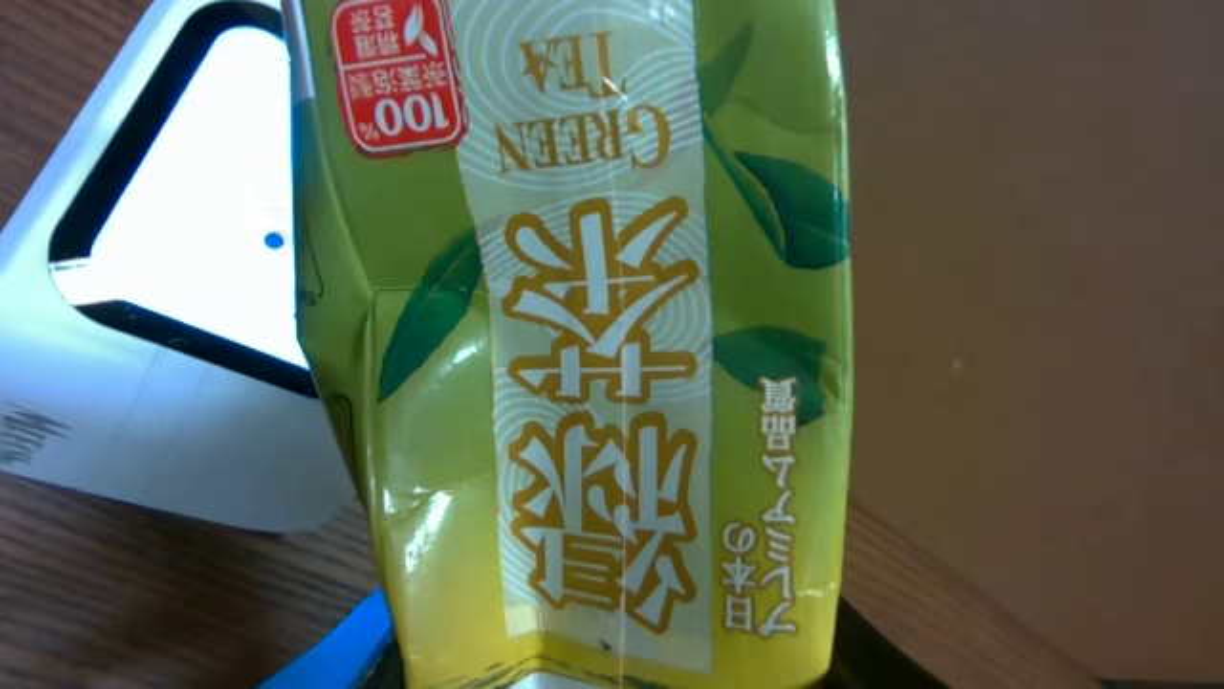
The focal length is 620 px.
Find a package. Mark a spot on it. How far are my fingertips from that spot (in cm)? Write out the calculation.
Where the fingertips would meet: at (604, 569), depth: about 9.5 cm
Package: at (570, 190), depth: about 6.3 cm
Ahead = object depth - fingertip depth = 6.3 - 9.5 = -3.2 cm
Right of the fingertips: about -0.3 cm
Down from the fingertips: about -5.0 cm
Total distance = sqrt(ahead^2 + right^2 + down^2) = sqrt((-3.2)^2 + (-0.3)^2 + (-5.0)^2) = 5.9 cm
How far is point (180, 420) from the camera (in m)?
0.138
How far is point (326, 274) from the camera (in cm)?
6.7
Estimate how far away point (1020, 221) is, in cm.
23.7
